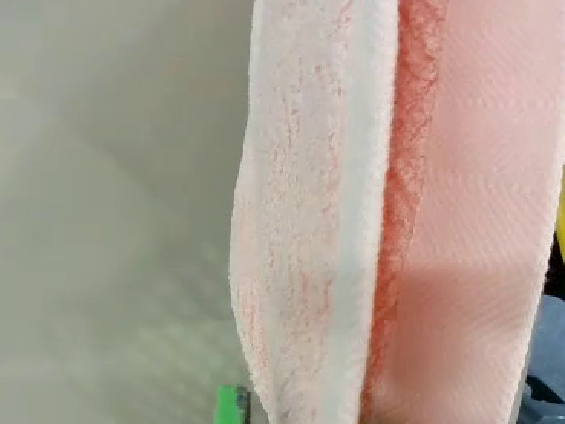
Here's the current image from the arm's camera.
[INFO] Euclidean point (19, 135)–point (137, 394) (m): 0.259
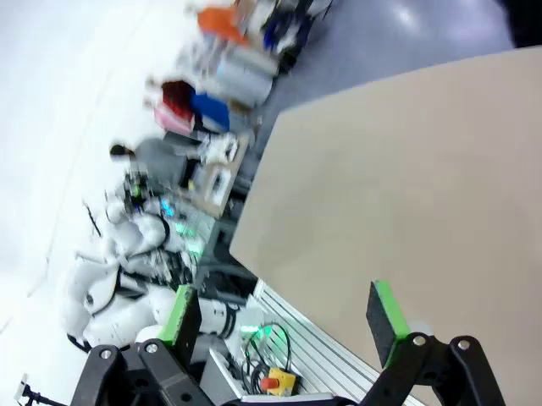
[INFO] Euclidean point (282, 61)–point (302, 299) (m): 3.869
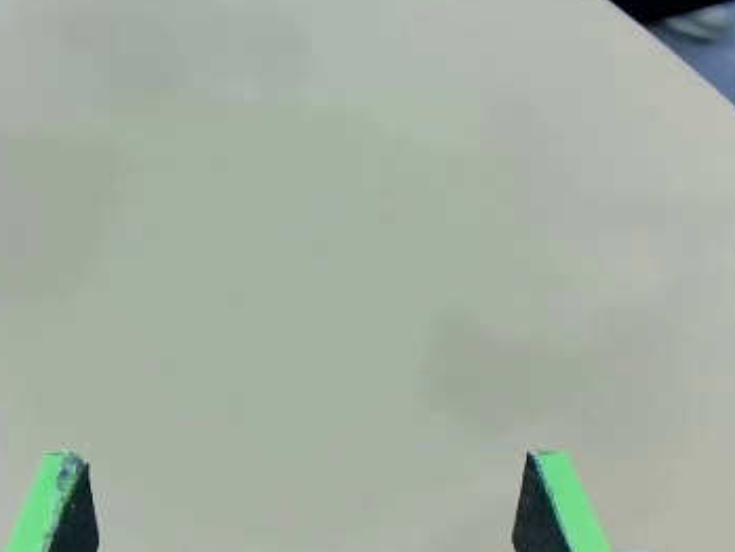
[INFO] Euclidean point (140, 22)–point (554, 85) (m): 0.240
